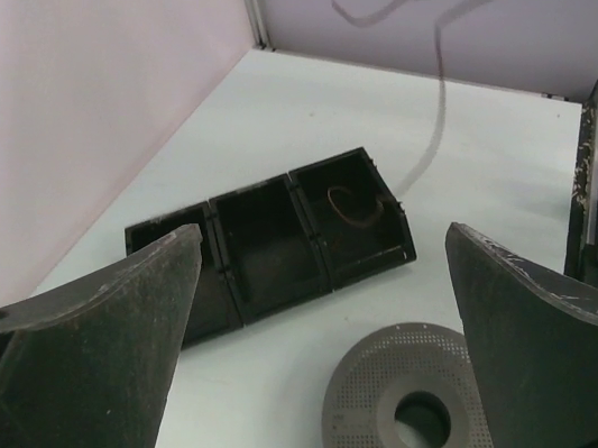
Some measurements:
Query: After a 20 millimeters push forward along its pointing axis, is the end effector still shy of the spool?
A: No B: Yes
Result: B
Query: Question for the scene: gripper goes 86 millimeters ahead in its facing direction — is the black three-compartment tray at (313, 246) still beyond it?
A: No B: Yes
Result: B
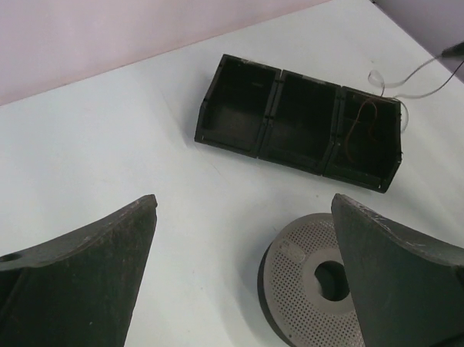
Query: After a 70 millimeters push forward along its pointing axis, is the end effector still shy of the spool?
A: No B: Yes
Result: A
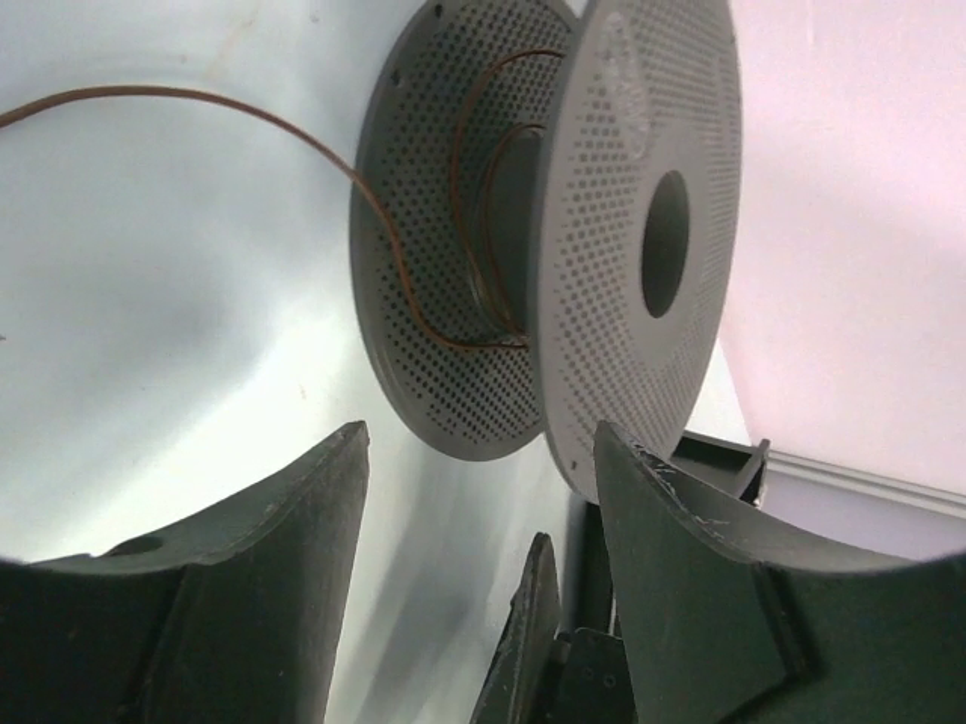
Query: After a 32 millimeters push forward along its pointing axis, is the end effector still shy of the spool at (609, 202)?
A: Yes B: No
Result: A
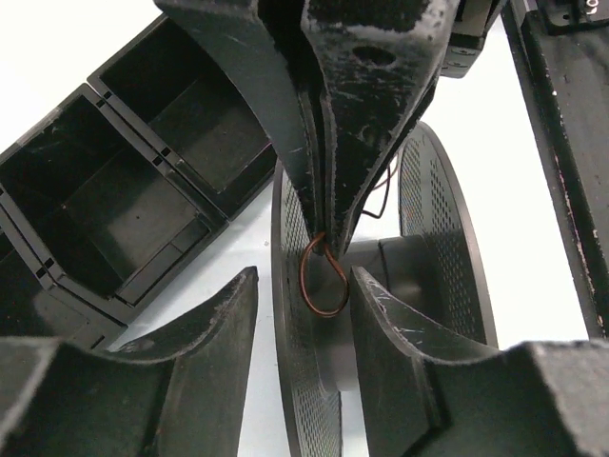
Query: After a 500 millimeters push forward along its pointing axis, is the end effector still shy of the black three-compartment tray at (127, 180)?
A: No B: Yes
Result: A
